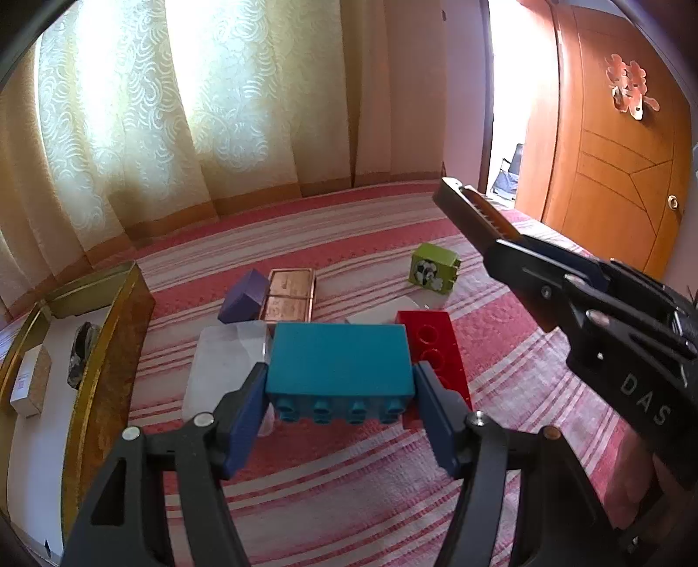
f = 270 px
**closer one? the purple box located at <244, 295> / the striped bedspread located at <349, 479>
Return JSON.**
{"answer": "striped bedspread"}

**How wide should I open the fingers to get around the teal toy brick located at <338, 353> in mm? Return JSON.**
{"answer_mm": 43}

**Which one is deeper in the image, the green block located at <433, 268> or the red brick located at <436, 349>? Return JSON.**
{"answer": "green block"}

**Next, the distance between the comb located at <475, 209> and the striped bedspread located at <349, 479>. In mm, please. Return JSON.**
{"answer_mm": 155}

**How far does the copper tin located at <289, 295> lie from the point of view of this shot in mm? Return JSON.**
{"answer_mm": 212}

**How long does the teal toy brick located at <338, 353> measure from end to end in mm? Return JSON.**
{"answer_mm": 61}

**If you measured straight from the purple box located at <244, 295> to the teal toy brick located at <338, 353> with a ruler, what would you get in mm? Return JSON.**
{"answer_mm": 103}

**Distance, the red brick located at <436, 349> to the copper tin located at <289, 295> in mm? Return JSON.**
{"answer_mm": 125}

